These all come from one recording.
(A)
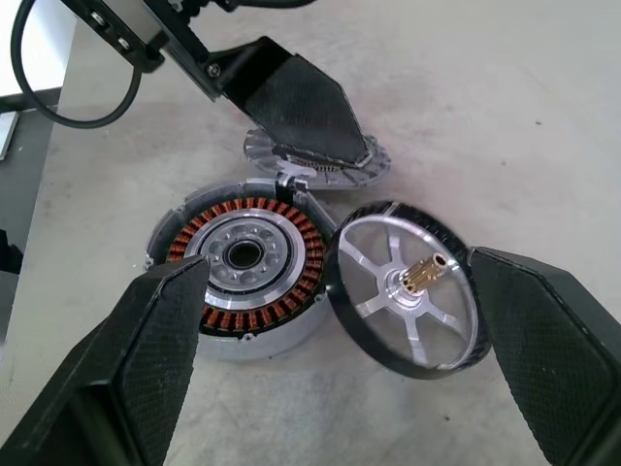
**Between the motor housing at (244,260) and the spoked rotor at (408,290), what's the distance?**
around 82 mm

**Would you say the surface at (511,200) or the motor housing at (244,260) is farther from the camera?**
the surface at (511,200)

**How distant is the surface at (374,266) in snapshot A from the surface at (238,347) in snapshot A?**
around 73 mm

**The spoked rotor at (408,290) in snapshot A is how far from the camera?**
around 180 mm

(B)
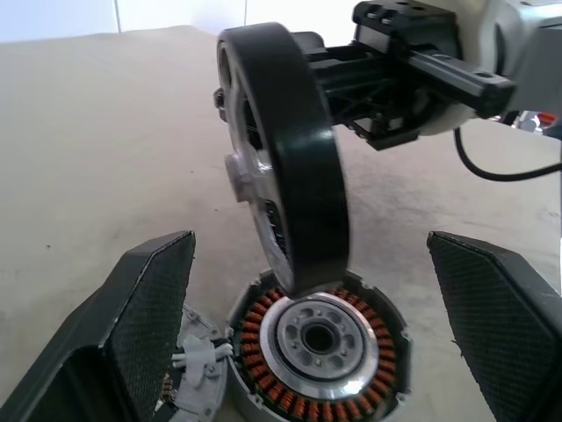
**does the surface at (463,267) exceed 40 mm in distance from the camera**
yes

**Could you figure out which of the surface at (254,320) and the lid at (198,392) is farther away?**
the surface at (254,320)

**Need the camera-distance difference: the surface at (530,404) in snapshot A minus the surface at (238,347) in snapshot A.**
around -101 mm

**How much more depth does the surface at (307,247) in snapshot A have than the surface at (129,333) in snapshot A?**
around 134 mm

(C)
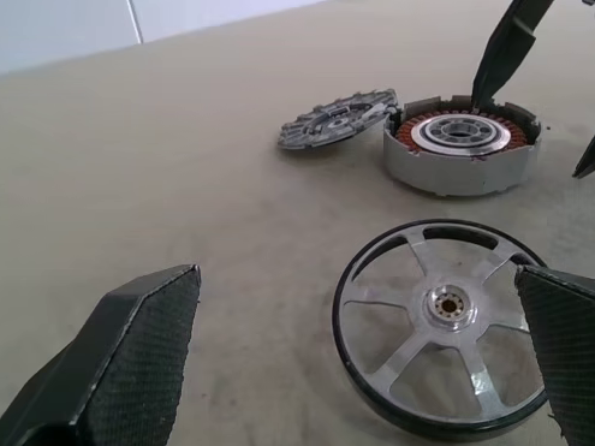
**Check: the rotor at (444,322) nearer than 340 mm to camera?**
yes

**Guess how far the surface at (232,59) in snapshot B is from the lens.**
around 96 mm

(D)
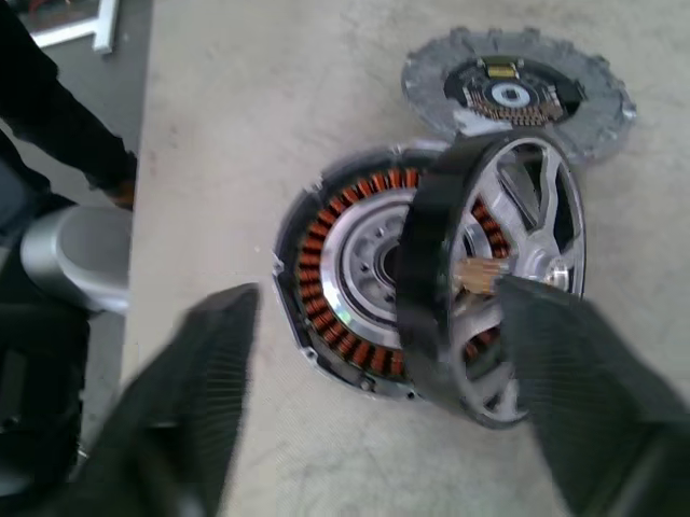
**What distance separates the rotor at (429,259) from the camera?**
around 101 mm

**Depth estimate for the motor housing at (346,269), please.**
around 158 mm

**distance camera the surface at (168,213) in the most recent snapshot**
around 218 mm

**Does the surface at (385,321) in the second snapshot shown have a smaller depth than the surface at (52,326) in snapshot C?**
yes

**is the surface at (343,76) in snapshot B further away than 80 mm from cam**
yes

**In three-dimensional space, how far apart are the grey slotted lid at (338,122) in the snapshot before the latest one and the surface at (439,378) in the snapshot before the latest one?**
around 208 mm

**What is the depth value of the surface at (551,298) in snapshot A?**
around 68 mm

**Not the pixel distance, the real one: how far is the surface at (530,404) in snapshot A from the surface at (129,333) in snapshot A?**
around 76 mm

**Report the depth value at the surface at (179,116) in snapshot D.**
around 242 mm

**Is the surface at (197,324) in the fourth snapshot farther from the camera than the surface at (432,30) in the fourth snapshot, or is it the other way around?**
the surface at (432,30) in the fourth snapshot

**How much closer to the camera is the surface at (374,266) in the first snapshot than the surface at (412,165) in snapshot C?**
95 mm

